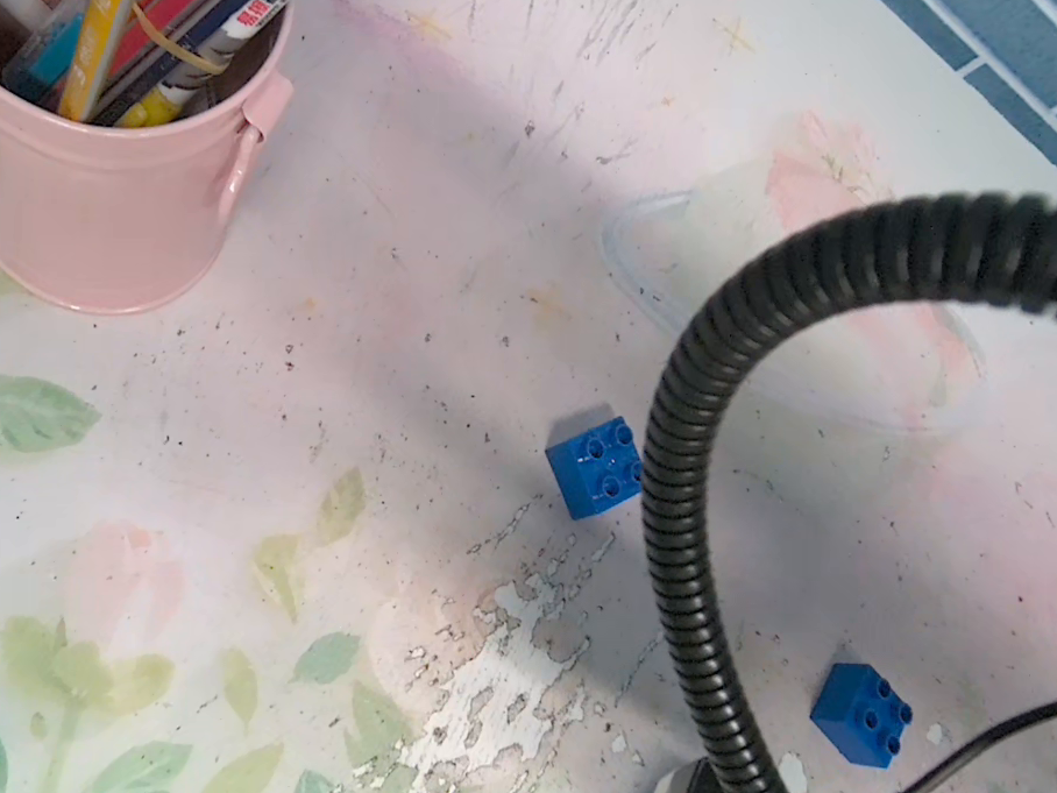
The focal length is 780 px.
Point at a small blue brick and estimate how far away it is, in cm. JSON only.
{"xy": [863, 713], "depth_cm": 35.6}
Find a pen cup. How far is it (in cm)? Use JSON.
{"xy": [94, 209], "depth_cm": 21.9}
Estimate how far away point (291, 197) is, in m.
0.32
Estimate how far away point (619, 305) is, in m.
0.37
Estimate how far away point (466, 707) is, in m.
0.30
